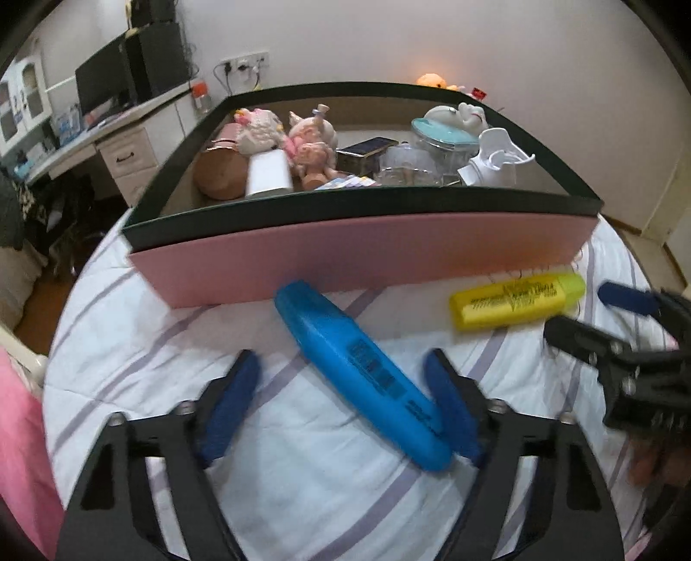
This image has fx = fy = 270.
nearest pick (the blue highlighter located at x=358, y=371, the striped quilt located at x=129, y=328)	The blue highlighter.
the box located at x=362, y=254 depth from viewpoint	114 mm.
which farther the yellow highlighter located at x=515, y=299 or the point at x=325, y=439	The yellow highlighter located at x=515, y=299.
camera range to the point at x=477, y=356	111 mm.
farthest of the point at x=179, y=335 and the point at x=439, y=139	The point at x=439, y=139.
